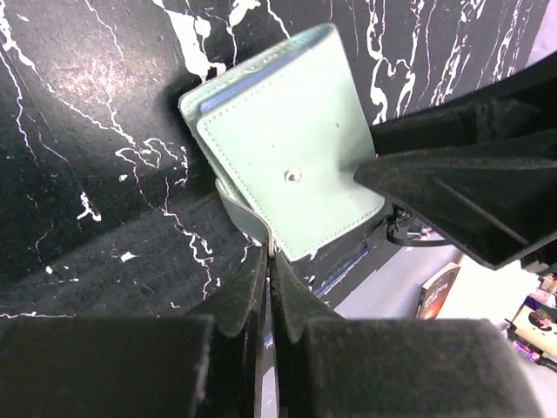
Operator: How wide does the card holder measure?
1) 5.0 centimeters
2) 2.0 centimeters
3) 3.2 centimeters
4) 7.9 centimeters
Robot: 4)
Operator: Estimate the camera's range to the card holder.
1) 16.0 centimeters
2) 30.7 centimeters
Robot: 1)
